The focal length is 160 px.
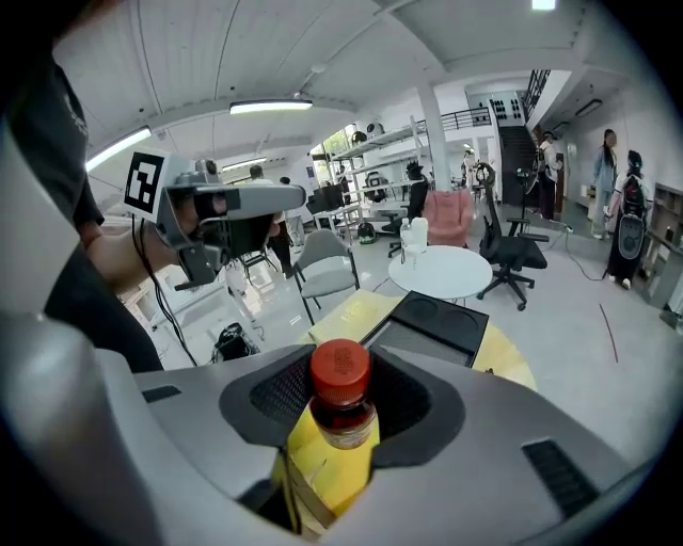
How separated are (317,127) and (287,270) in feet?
12.050

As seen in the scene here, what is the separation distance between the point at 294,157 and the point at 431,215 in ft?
16.568

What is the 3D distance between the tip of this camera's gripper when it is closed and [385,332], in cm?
25.9

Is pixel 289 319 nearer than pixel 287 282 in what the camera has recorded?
Yes

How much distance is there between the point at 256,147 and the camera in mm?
3267

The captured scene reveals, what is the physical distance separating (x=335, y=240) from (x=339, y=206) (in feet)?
6.420

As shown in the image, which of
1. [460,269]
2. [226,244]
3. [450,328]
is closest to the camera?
[226,244]

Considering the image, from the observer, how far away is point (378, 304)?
445 mm

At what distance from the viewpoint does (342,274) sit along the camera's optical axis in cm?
136.7

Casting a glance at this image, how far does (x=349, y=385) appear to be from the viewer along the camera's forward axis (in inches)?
2.89

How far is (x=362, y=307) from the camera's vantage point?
0.449 m

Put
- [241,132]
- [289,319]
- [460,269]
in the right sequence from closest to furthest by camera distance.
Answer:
[460,269] < [289,319] < [241,132]

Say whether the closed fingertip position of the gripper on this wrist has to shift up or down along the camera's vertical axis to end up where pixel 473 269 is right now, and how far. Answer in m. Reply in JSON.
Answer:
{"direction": "up", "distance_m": 0.051}

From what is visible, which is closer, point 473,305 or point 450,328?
point 450,328

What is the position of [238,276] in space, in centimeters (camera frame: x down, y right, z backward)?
(18.7, -244.2, -342.7)

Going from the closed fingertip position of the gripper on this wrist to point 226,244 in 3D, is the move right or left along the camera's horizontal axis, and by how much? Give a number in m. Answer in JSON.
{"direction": "left", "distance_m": 0.137}

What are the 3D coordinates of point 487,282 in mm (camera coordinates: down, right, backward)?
(55, 592, -534)

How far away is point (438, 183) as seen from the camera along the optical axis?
2.283 metres

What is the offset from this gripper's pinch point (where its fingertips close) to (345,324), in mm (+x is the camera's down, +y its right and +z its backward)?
(92, 14, -300)

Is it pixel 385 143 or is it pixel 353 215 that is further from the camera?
pixel 353 215

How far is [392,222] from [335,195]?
146.5 cm

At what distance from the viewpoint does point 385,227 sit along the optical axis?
2.243 metres

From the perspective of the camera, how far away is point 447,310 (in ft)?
1.036

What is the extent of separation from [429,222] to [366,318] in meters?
2.060

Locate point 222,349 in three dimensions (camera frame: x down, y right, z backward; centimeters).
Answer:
(73.1, -108.8, -118.5)

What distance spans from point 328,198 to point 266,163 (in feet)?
11.202

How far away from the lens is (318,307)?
69.82 inches
